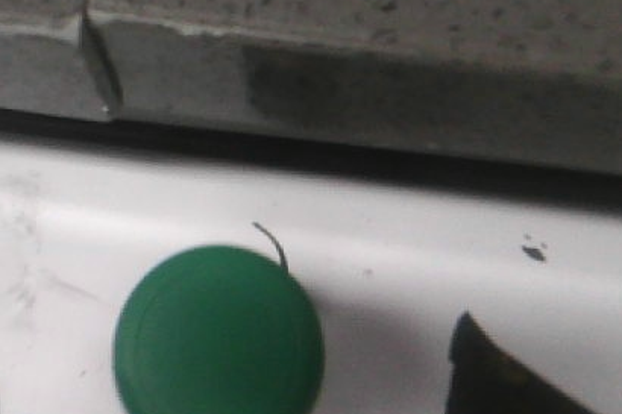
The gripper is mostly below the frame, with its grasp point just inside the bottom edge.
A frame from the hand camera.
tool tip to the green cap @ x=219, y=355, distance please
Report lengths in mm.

18 mm

